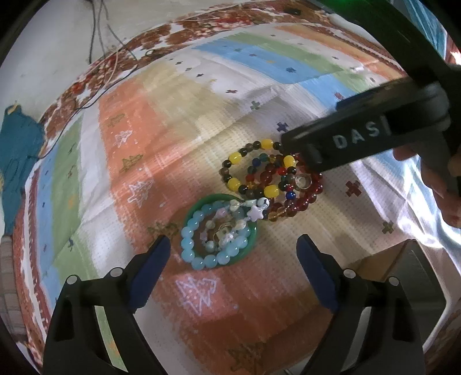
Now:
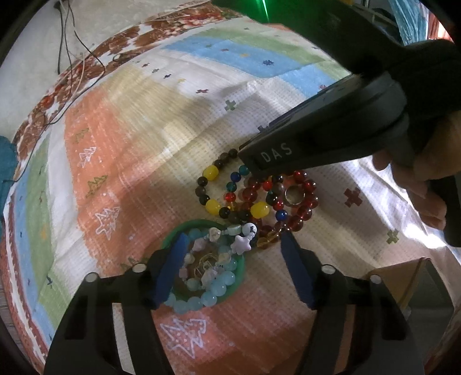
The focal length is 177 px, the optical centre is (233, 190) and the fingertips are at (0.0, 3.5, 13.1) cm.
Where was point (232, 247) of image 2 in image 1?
[248, 214]
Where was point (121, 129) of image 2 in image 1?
[157, 117]
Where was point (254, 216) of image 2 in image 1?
[268, 194]
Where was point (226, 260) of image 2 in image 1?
[241, 225]
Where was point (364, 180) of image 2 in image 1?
[364, 176]
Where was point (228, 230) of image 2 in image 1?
[245, 202]
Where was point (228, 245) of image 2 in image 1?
[244, 214]
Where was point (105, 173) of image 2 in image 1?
[140, 152]
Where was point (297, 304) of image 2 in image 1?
[297, 274]
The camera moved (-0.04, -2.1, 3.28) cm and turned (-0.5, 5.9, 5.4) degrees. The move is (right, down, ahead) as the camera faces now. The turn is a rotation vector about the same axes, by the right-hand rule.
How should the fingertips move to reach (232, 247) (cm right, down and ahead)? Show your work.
Same point in image 1: (248, 214)
Lens distortion: small
Without the rotation = (248, 214) rotated by (0.5, -5.9, -5.4) degrees = (232, 212)
Disparity in y = 212 - 247 = -35 px
Pixels from centre = 212 - 190 = 22 px
Depth = (focal length * move down - pixels from centre * move ahead) / disparity = (177 * (-2.1) - 22 * 3.28) / (-35) = (-371.7 - 72.16) / (-35) = -443.86 / (-35) = 12.7 cm
Right of the camera = (x - centre x) * depth / focal length = (232 - 233) * 12.7 / 177 = -0.1 cm
Down from the camera = (y - centre y) * depth / focal length = (247 - 190) * 12.7 / 177 = 4.1 cm
Offset = (right, down, depth) - fingertips = (-0.1, 4.1, 12.7) - (0.0, 3.5, 13.1) = (-0.1, 0.6, -0.4) cm
Between the fingers? yes
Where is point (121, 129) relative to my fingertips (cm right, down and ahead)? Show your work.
Same point in image 1: (157, 117)
Lens distortion: too large to triangulate
Depth ~ 20.7 cm
Right of the camera ~ -16.1 cm
Down from the camera ~ -8.7 cm
Offset = (right, down, depth) - fingertips = (-16.1, -8.7, 20.7) - (0.0, 3.5, 13.1) = (-16.1, -12.2, 7.6) cm
Between the fingers? no
